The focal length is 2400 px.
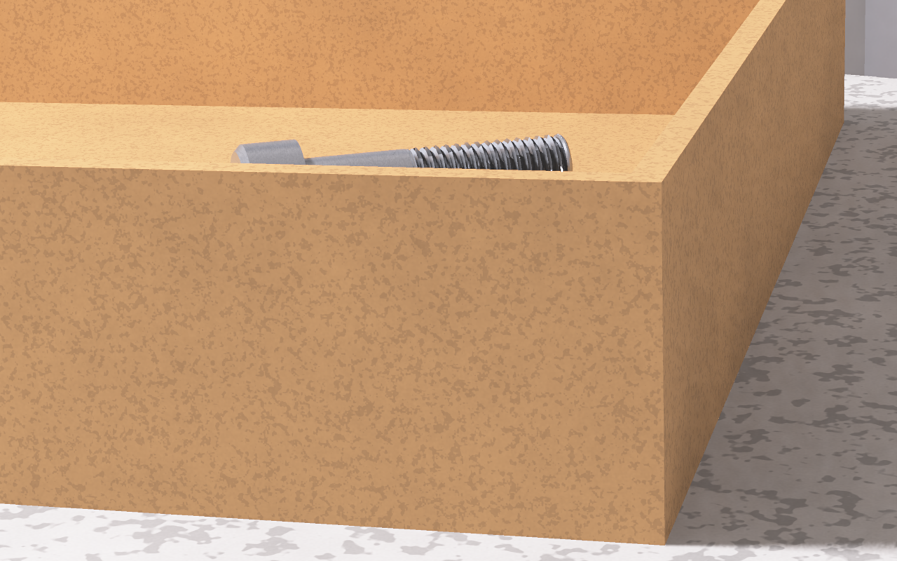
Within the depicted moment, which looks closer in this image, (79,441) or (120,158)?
(79,441)

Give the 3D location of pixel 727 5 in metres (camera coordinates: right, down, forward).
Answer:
(0.098, -0.097, 0.845)

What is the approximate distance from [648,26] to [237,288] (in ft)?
1.292

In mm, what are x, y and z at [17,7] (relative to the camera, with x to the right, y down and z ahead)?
(-164, -104, 912)

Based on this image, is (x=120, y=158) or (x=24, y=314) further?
(x=120, y=158)

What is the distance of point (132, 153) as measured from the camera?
0.830 metres

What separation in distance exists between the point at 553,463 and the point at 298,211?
7.2cm

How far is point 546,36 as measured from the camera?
0.864 m

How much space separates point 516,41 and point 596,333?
1.335 feet

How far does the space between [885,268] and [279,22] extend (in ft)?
0.983

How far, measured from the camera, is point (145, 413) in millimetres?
502

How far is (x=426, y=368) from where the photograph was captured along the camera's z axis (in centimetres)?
48.4

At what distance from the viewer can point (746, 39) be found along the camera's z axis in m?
0.603

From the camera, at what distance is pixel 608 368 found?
474 mm

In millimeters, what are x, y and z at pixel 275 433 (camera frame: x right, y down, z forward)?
(-36, 32, 496)

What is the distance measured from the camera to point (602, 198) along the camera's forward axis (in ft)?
1.525

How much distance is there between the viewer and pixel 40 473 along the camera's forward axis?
0.512 meters

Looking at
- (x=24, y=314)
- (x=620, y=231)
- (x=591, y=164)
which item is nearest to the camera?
(x=620, y=231)

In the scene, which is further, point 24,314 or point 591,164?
point 591,164

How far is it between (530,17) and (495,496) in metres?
0.402

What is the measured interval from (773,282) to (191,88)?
0.320 m

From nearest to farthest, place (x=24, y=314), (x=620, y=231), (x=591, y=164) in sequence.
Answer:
(x=620, y=231) → (x=24, y=314) → (x=591, y=164)

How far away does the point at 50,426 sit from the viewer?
1.668 ft
